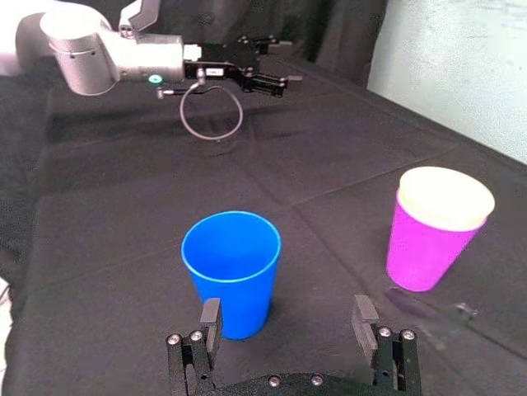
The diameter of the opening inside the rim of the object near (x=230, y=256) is 6.0 cm.
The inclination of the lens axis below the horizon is 38°.
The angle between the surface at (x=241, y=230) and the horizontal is 82°.
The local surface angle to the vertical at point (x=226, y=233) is 7°.
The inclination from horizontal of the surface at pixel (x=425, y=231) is 83°.
